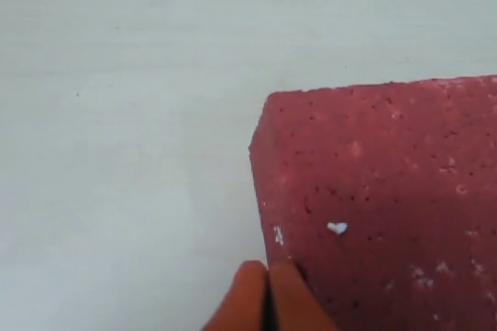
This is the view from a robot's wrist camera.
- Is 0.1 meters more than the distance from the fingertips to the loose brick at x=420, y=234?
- Yes.
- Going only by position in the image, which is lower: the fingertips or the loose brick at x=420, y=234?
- The fingertips.
